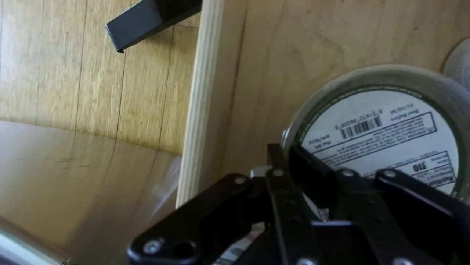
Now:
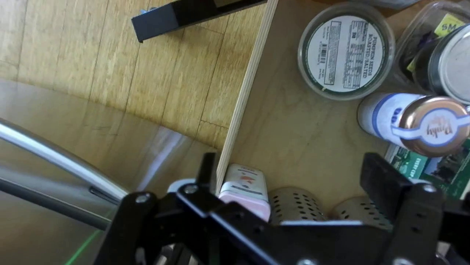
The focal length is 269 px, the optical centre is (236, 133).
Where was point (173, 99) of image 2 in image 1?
[169, 117]
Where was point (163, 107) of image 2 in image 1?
[159, 128]
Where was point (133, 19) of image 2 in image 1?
[108, 25]
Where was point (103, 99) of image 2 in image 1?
[91, 127]
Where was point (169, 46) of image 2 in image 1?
[158, 55]
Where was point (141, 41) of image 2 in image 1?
[120, 51]
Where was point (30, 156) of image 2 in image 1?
out of view
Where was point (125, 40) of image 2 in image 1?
[108, 56]
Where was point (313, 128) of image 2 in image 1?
hidden
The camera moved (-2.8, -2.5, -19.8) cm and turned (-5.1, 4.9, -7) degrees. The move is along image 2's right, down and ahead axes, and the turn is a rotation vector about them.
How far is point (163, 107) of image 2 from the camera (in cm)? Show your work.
In image 1: (159, 128)
Lens distortion: small
Corrected for the turn = (159, 128) rotated by (5.1, -4.9, 7) degrees = (136, 92)
Shift in x = 136 - 163 = -27 px
Pixels from centre = 136 - 236 = -100 px
Depth = (focal length * move right - pixels from centre * move ahead) / shift = (269 * (-2.8) - (-100) * (-19.8)) / (-27) = (-753.2 - 1980) / (-27) = -2733.2 / (-27) = 101.2 cm
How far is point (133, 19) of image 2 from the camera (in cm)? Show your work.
In image 1: (108, 25)
Lens distortion: small
Corrected for the turn = (108, 25) rotated by (5.1, -4.9, 7) degrees = (89, -28)
Shift in y = -28 - 19 = -47 px
Pixels from centre = -28 - 133 = -161 px
Depth = (focal length * move down - pixels from centre * move ahead) / shift = (269 * (-2.5) - (-161) * (-19.8)) / (-47) = (-672.5 - 3187.8) / (-47) = -3860.3 / (-47) = 82.1 cm
